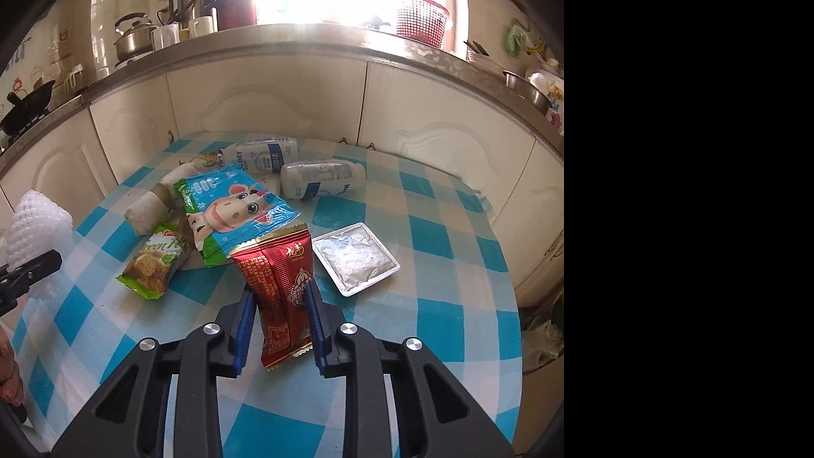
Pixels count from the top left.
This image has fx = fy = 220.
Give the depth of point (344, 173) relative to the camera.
0.224 m.
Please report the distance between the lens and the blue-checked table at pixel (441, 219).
0.227 m.
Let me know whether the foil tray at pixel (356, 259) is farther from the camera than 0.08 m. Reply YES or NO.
YES.
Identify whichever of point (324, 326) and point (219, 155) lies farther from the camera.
Point (219, 155).
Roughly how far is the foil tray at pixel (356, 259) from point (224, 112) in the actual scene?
0.381 m.
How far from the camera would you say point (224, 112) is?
0.380 m.
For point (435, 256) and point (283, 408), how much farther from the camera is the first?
0.082 m.
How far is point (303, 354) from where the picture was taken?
0.131 m.
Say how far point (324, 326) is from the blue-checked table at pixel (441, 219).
0.245 m.
